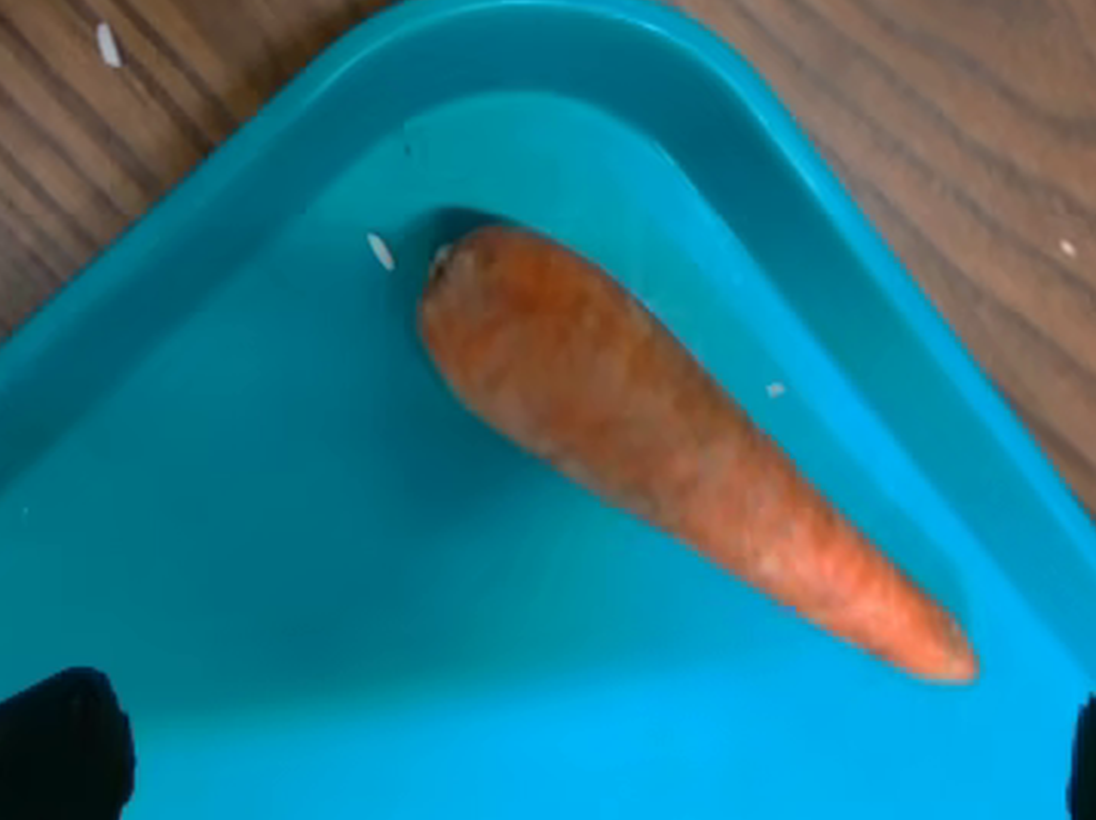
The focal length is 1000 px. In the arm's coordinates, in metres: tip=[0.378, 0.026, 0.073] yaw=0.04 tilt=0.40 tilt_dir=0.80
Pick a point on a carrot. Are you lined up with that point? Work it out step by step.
Carrot: at (561, 362)
Spot straight below the gripper: (460, 491)
Gap right in the image ≈ 0.010 m
Gap up in the image ≈ 0.027 m
Image right, in the arm's axes = (cos(yaw), sin(yaw)) = (cos(0.04), sin(0.04)) = (0.999, 0.040)
Image up, in the arm's axes = (-sin(yaw), cos(yaw)) = (-0.040, 0.999)
Move = gap right × image right + gap up × image up = 0.010 × (0.999, 0.040) + 0.027 × (-0.040, 0.999) = (0.009, 0.027) m
New position = tip + move = (0.378, 0.026) + (0.009, 0.027) = (0.387, 0.053) m
Length of the move = √(0.009² + 0.027²) = 0.028 m
Lined up (within 0.02 m)? 0.028 ≥ 0.02, so no
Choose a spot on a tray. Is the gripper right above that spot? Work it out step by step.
Tray: at (488, 720)
Spot straight below the gripper: (460, 491)
Gap right in the image ≈ 0.004 m
Gap up in the image ≈ -0.044 m
Image right, in the arm's axes = (cos(yaw), sin(yaw)) = (cos(0.04), sin(0.04)) = (0.999, 0.040)
Image up, in the arm's axes = (-sin(yaw), cos(yaw)) = (-0.040, 0.999)
Move = gap right × image right + gap up × image up = 0.004 × (0.999, 0.040) + (-0.044) × (-0.040, 0.999) = (0.006, -0.044) m
New position = tip + move = (0.378, 0.026) + (0.006, -0.044) = (0.384, -0.018) m
Length of the move = √(0.006² + (-0.044)²) = 0.044 m
Lined up (within 0.02 m)? 0.044 ≥ 0.02, so no
